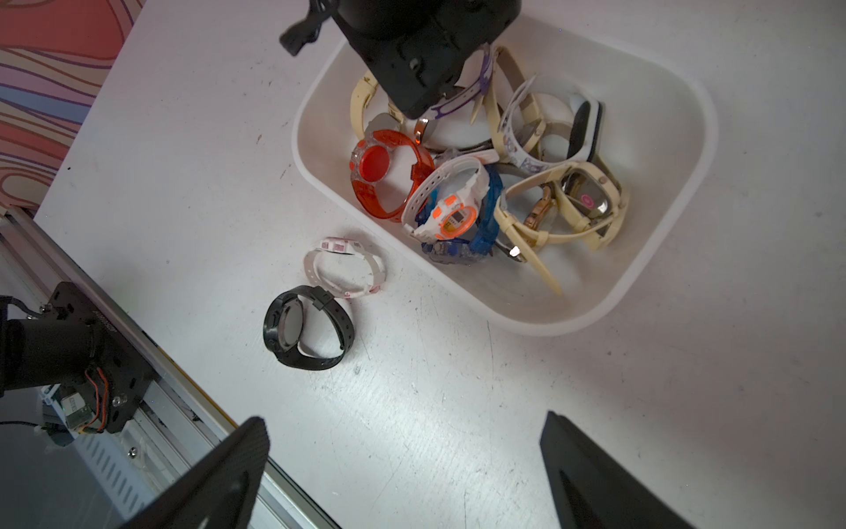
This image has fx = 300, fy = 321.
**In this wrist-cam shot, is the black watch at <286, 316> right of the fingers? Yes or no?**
no

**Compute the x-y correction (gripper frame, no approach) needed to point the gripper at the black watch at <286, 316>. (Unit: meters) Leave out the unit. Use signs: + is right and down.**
(-0.103, 0.054)

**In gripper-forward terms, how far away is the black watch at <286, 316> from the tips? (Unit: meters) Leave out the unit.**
0.132

